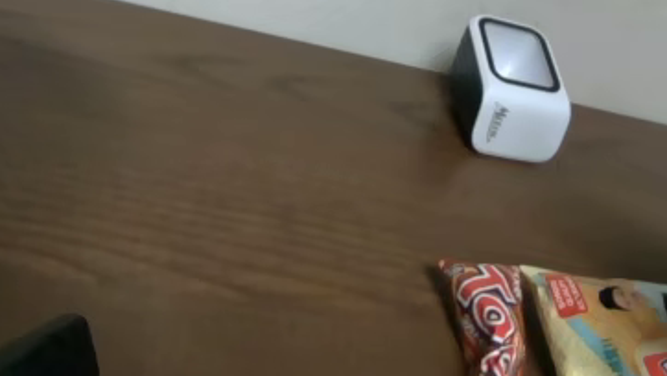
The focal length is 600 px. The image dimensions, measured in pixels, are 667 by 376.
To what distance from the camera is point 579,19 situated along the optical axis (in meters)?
0.622

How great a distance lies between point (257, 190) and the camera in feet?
1.332

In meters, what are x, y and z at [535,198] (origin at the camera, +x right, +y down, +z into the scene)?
(0.169, 0.008, 0.490)

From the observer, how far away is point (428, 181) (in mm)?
469

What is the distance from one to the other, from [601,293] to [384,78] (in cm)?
33.2

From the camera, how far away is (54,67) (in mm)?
461

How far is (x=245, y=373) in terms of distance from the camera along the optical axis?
0.294 metres

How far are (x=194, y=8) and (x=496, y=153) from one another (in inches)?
12.87

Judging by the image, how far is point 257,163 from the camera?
0.429 meters

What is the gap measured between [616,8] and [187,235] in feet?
1.710

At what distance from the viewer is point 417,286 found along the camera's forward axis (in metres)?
0.371

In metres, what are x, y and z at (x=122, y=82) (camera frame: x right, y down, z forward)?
(-0.161, -0.082, 0.467)

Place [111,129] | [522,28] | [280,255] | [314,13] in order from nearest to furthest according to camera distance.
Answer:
[280,255] < [111,129] < [522,28] < [314,13]

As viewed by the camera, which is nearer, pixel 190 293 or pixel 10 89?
pixel 190 293

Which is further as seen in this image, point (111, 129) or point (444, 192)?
point (444, 192)

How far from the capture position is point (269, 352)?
30.5 centimetres

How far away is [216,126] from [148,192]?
3.75 inches

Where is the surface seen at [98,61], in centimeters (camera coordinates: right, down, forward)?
(-18.6, -10.1, 48.3)

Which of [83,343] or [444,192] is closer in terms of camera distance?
[83,343]

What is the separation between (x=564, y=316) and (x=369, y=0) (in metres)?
0.388

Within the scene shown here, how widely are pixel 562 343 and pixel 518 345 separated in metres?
0.029

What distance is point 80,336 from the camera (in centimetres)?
9.8

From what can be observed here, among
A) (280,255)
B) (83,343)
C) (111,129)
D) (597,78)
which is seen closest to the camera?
(83,343)
